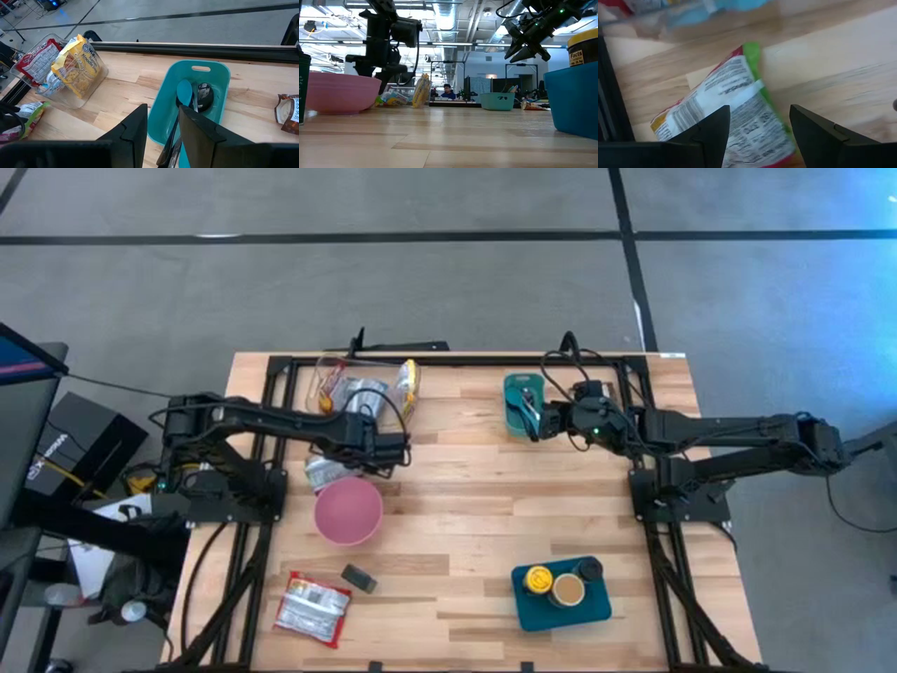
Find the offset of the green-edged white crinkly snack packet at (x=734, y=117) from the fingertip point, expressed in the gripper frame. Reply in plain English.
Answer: Looks like 2.1 centimetres to the left, 0.7 centimetres down and 0.4 centimetres forward.
